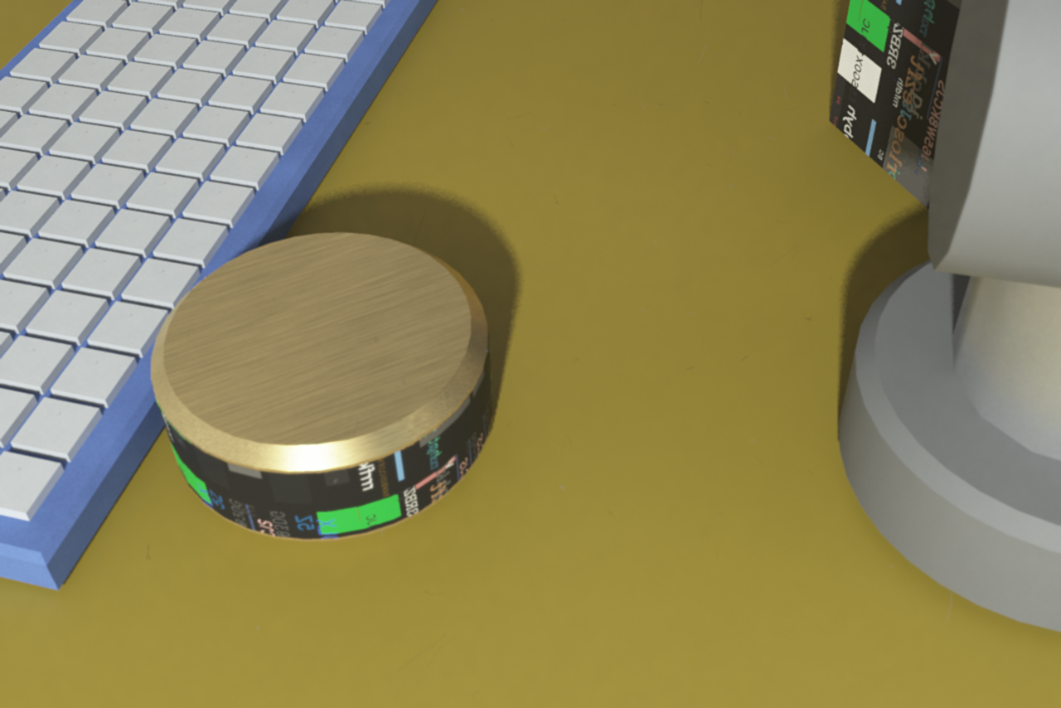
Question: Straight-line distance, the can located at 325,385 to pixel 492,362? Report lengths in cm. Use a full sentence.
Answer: Pixel 492,362 lies at a distance from the can located at 325,385 of about 6.6 cm.

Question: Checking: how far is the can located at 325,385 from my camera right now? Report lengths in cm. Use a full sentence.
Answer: From where the picture was taken, the can located at 325,385 is about 30.0 cm away.

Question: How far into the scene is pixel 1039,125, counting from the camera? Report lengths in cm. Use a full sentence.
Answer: Pixel 1039,125 has a depth from the camera of 21.5 cm.

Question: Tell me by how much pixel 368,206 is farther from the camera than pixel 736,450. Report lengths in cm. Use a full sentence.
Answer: The depth gap between pixel 736,450 and the farther pixel 368,206 is 7.7 cm.

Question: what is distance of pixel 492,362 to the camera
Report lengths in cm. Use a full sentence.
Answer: In camera coordinates, pixel 492,362 has a depth of 35.4 cm.

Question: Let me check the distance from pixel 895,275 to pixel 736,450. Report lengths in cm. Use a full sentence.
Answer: The distance separating pixel 895,275 and pixel 736,450 is roughly 8.8 cm.

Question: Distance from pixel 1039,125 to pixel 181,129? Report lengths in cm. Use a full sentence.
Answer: The vector from pixel 181,129 to pixel 1039,125 has a length of 28.6 cm.

